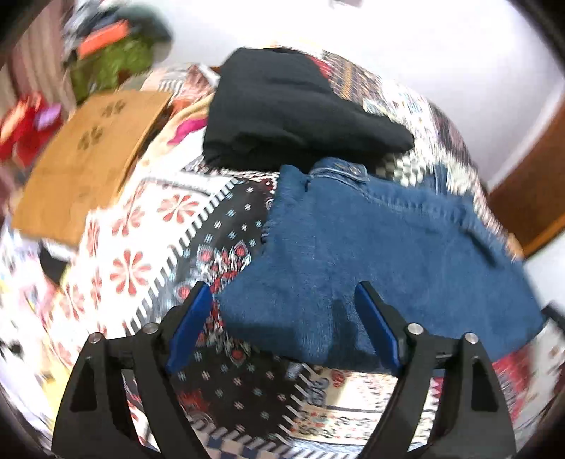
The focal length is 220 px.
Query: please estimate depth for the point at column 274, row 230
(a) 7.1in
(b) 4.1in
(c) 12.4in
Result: a
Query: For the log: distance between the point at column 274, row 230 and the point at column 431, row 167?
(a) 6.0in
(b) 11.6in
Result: b
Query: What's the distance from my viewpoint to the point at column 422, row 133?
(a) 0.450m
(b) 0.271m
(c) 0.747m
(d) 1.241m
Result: a
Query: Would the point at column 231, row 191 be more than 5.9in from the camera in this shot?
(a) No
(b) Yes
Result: b
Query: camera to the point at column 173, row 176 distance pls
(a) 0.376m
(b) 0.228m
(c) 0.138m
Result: b
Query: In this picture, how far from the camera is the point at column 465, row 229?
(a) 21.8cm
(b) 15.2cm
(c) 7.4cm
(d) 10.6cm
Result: a
